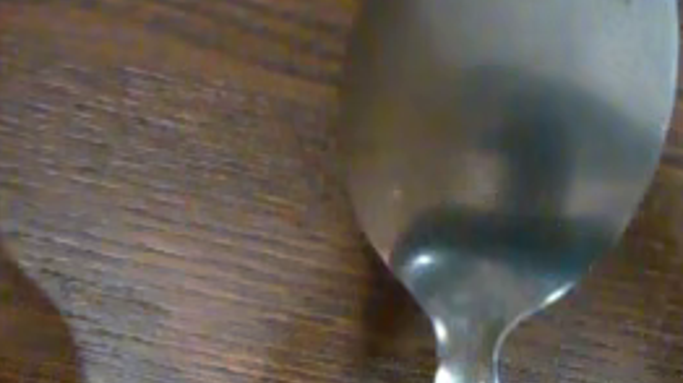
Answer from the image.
[request] In this picture, how far from the camera is pixel column 543, row 350?
[reply] about 89 mm
[request] In this picture, how far from the camera is pixel column 134, row 97?
[reply] about 88 mm
[request] In this picture, how far from the camera is pixel column 660, row 186?
[reply] about 81 mm
[request] In this picture, how far from the camera is pixel column 553, row 66?
[reply] about 72 mm
[request] In this picture, how far from the camera is pixel column 202, row 277?
[reply] about 93 mm
[request] In this picture, how far from the camera is pixel column 48, row 230?
[reply] about 94 mm
